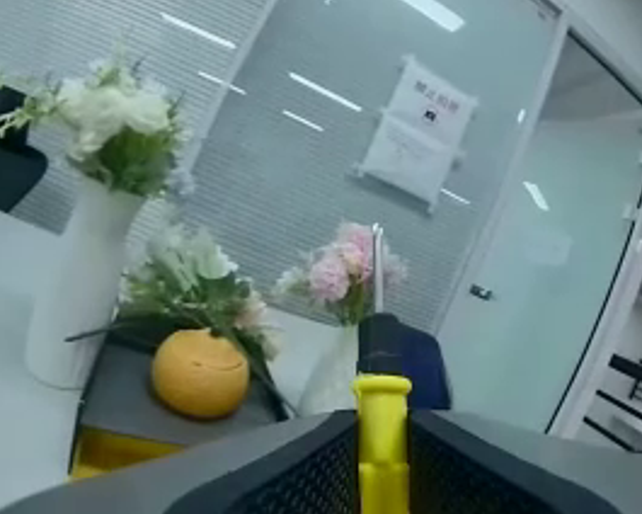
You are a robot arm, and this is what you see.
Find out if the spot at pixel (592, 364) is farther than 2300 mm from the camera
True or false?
False
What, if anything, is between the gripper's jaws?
The gripper is holding a yellow and black tool with a thin metal shaft, which looks like a screwdriver.
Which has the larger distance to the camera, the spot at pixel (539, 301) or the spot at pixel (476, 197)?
The spot at pixel (539, 301)
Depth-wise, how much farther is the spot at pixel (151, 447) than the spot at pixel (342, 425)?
About 199 mm
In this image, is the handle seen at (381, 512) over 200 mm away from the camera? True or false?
False
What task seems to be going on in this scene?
Picking up or moving a tool
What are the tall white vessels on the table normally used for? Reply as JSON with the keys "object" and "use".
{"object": "vase", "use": "holding and displaying flowers"}
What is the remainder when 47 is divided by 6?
Five
